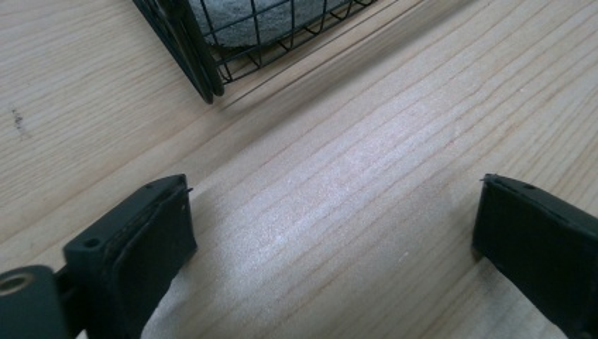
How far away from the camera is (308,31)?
5.06 inches

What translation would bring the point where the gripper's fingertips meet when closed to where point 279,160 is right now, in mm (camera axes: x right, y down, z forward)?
(-16, -11, -5)

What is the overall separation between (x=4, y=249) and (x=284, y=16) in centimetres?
12.1

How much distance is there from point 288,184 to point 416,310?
5.6cm

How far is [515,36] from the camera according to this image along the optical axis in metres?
0.13

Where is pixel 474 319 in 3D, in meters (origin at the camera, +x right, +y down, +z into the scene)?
(0.052, 0.044, 0.090)

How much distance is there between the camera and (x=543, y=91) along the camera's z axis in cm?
11.8

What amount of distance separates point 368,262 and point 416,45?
9.0cm

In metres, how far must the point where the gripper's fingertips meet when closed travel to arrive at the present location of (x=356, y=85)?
0.04

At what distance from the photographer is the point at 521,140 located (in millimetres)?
110

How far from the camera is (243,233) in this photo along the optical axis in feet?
0.33

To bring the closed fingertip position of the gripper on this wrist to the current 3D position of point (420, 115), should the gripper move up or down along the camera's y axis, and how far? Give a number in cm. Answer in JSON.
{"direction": "up", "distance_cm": 2.8}

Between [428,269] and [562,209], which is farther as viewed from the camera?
[428,269]

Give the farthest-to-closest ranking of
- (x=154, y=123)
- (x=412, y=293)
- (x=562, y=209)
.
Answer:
(x=154, y=123), (x=412, y=293), (x=562, y=209)

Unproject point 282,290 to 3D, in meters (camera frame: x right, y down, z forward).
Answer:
(-0.005, 0.037, 0.094)

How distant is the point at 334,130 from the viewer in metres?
0.11

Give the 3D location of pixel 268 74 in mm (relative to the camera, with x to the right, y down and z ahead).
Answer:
(-12, -38, 122)

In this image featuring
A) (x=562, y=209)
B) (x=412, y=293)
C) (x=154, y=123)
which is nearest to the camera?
(x=562, y=209)

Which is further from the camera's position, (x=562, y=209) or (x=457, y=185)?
(x=457, y=185)

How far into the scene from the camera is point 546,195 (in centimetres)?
6.9

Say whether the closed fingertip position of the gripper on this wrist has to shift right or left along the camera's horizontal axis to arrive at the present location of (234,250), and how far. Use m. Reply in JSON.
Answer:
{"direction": "left", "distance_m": 0.030}

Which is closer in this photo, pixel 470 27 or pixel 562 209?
pixel 562 209

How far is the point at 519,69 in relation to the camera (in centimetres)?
12.1

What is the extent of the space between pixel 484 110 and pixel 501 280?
0.199 feet

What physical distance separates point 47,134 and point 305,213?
0.10 meters

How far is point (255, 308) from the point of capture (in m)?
0.09
